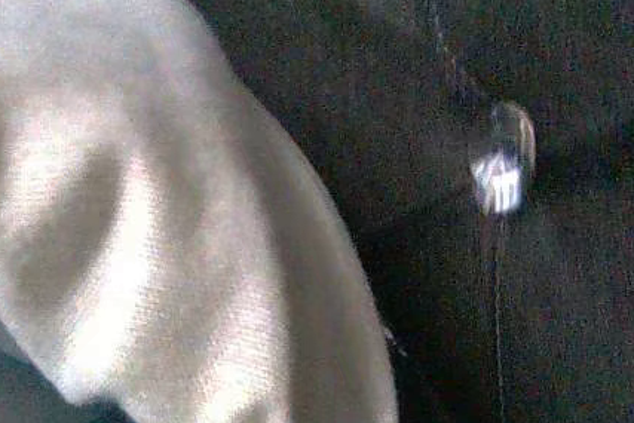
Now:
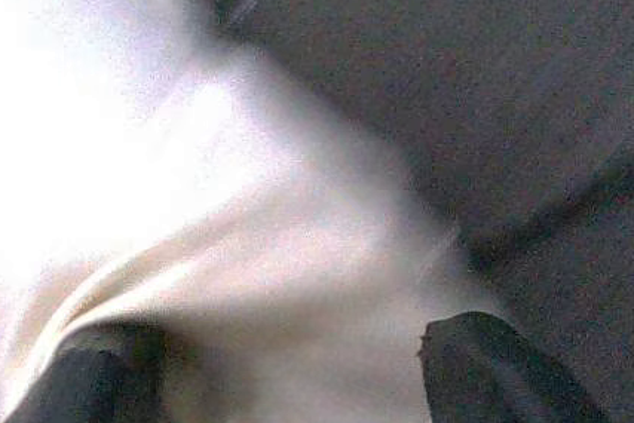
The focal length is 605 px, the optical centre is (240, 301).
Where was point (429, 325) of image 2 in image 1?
moved
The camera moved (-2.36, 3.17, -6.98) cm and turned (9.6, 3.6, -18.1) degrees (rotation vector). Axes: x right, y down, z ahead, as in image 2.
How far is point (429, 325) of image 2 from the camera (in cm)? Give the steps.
Same point in image 1: it moved, so can't triangulate
Estimated depth ≈ 9.3 cm
